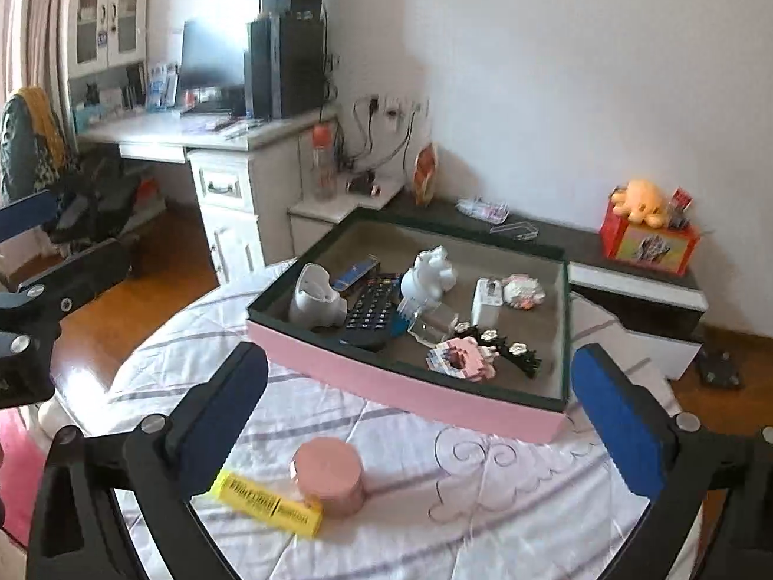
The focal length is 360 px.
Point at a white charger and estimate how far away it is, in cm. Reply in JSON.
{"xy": [485, 301], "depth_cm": 33.6}
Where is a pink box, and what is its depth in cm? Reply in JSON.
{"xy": [406, 385], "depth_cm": 26.6}
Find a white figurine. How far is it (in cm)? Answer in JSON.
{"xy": [431, 278], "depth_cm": 38.2}
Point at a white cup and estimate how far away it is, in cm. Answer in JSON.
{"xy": [314, 298], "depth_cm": 32.2}
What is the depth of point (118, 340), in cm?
109.7
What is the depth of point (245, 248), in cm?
115.4
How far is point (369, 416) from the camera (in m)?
0.276
